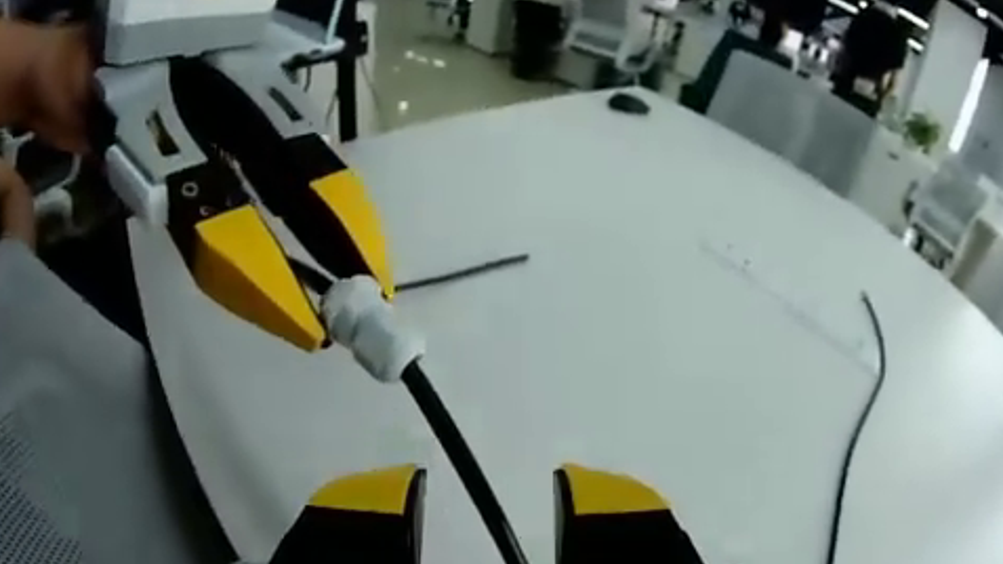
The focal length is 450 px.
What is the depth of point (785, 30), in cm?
201.3
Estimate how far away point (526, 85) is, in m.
3.43
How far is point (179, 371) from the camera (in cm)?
28.9
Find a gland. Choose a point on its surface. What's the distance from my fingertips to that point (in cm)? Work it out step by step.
Where the fingertips would meet: pixel (485, 456), depth ~ 12.5 cm
Gland: pixel (371, 331), depth ~ 11.6 cm
Forward = object depth - fingertip depth = 11.6 - 12.5 = -0.9 cm
Right of the fingertips ~ -3.1 cm
Down from the fingertips ~ -4.1 cm
Straight-line distance = sqrt(forward**2 + right**2 + down**2) = sqrt((-0.9)**2 + (-3.1)**2 + (-4.1)**2) = 5.2 cm
